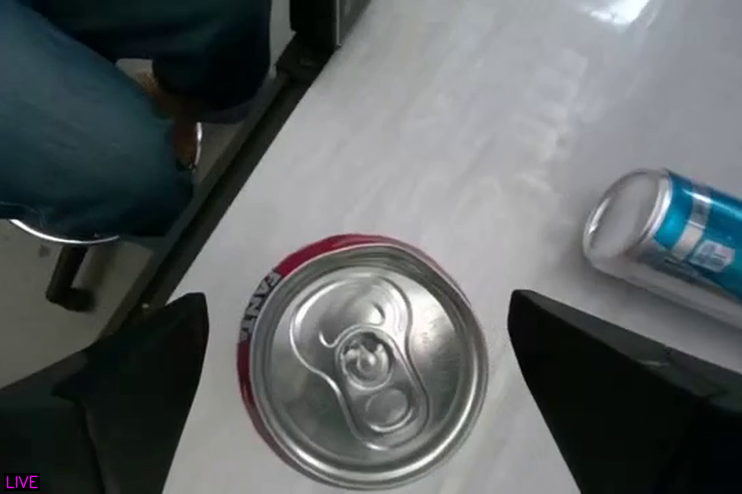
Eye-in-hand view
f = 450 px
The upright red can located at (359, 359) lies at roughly 102 mm from the camera.
